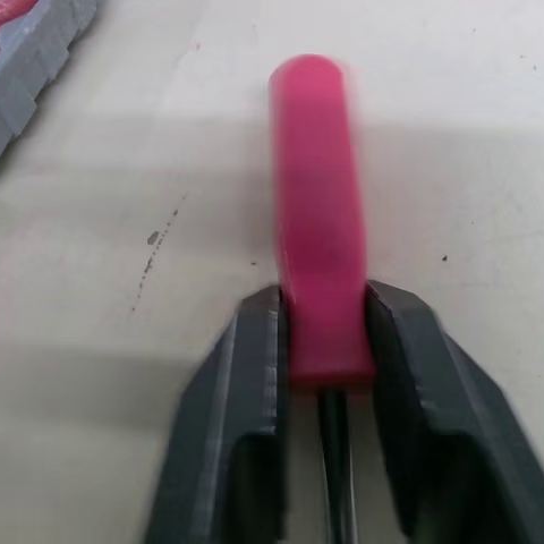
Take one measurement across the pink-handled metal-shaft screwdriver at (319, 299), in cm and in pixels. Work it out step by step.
Actual size ≈ 1.6 cm
Edge pixels: (287, 302), (364, 297)
Size in the image = sqrt((364 - 287)^2 + (302 - 297)^2) = 77 px
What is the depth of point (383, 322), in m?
0.081
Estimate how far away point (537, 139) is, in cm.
11.3
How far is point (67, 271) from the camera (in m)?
0.108
